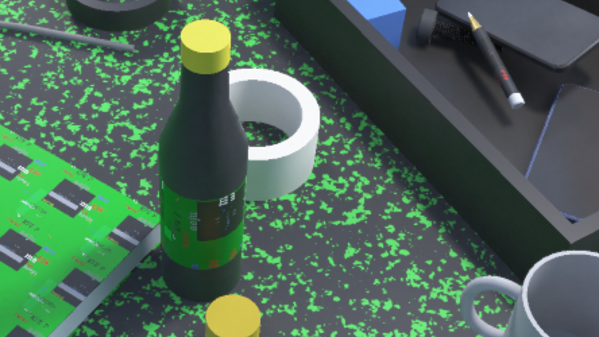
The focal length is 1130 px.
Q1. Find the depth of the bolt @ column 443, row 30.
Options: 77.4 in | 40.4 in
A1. 40.4 in

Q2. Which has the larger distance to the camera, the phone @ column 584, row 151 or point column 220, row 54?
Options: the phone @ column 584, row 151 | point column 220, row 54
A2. the phone @ column 584, row 151

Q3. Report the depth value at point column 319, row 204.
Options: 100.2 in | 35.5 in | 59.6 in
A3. 35.5 in

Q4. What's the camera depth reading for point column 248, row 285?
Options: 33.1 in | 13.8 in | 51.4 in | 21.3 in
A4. 33.1 in

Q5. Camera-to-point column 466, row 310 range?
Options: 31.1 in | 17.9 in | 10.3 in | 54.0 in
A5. 31.1 in

